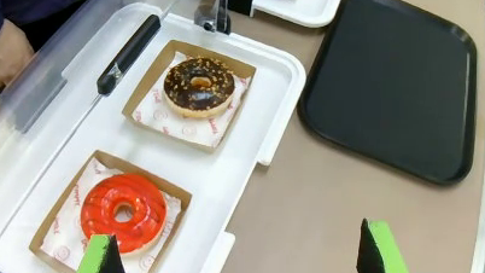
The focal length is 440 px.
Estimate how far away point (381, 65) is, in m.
0.646
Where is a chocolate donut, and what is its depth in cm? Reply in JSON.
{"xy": [199, 85], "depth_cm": 57.4}
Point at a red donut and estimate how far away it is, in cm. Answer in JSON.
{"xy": [132, 193], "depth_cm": 47.6}
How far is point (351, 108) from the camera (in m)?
0.597
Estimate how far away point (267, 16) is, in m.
0.700
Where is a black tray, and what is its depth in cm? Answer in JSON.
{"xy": [390, 93], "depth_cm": 61.4}
